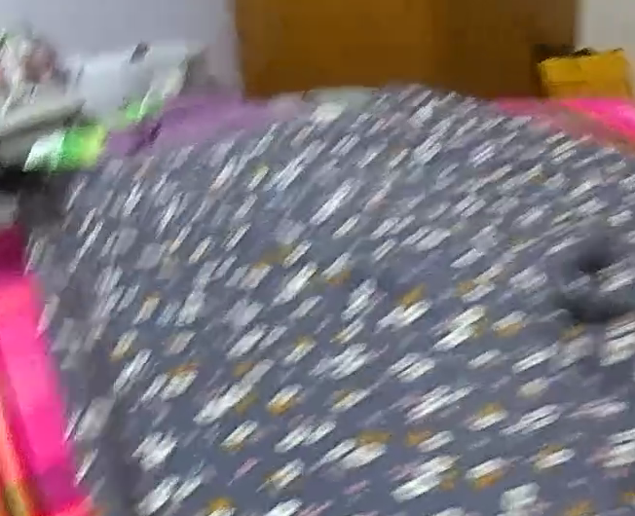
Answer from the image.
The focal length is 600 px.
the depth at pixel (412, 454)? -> 185 millimeters
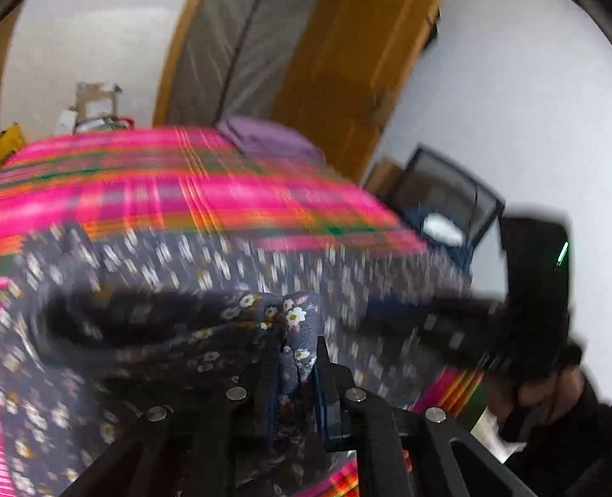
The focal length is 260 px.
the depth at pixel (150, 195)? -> 276 millimeters
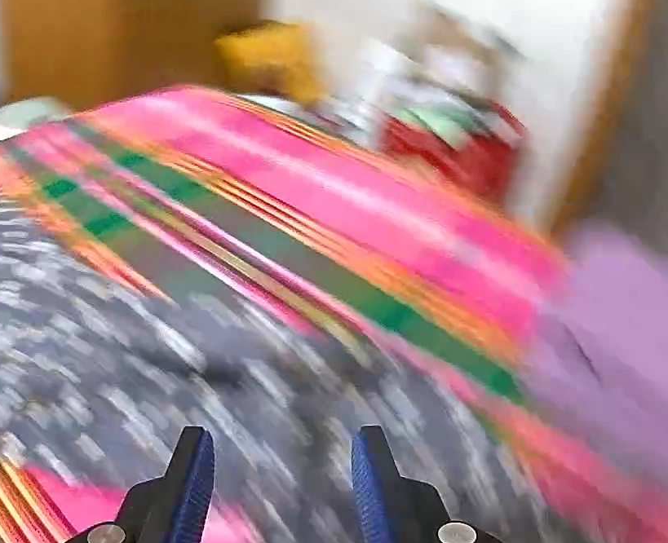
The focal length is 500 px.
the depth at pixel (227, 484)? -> 189 millimeters
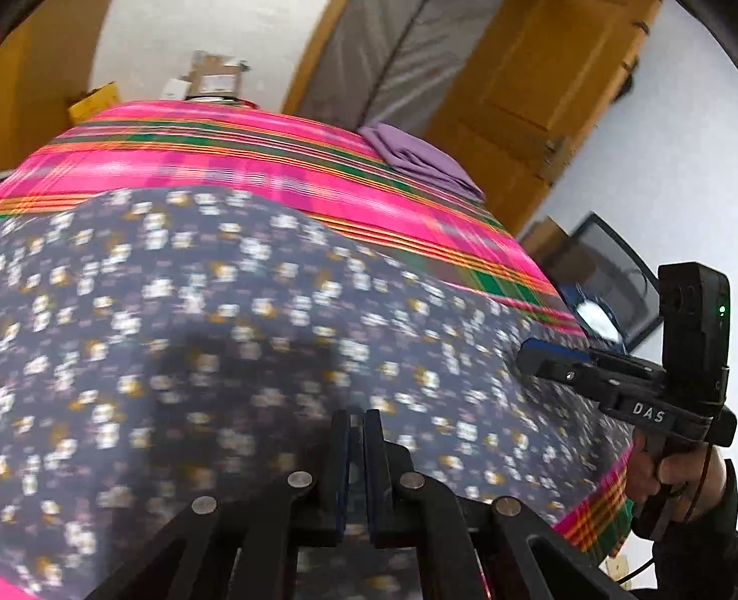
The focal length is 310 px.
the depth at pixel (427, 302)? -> 192 millimeters
